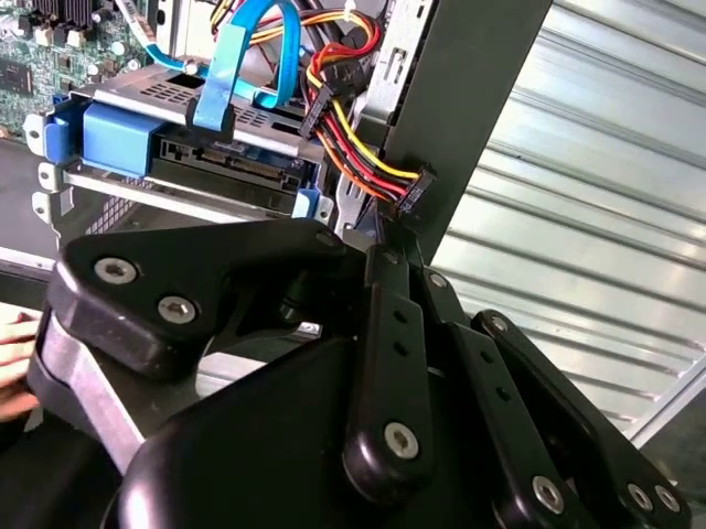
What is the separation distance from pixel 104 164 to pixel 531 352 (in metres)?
0.18

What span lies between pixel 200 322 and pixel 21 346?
0.46 meters

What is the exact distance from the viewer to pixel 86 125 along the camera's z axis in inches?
7.13

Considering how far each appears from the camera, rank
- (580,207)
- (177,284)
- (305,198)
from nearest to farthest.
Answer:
(177,284) → (305,198) → (580,207)

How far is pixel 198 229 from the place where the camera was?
94mm

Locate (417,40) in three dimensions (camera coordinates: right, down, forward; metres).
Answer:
(0.023, -0.079, 0.154)

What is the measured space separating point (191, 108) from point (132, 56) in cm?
22.2

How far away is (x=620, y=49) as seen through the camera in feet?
1.01

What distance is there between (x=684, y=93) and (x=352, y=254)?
339mm

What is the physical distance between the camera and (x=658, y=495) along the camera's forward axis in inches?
3.25

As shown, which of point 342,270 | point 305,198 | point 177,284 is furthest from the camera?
point 305,198

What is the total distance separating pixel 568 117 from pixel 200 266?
336 millimetres

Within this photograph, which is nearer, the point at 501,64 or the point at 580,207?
the point at 501,64

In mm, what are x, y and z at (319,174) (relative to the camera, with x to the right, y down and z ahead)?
(-15, -40, 200)

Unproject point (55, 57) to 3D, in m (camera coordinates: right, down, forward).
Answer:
(-0.205, -0.141, 0.299)

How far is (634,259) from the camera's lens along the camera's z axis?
399mm

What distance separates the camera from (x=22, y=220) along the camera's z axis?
0.845ft

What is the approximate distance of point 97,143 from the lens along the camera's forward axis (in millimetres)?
185

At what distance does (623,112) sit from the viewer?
1.082 feet

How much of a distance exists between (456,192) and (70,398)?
148 mm

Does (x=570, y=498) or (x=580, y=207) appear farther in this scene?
(x=580, y=207)

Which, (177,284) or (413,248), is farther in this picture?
(413,248)

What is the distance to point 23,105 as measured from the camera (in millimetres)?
315
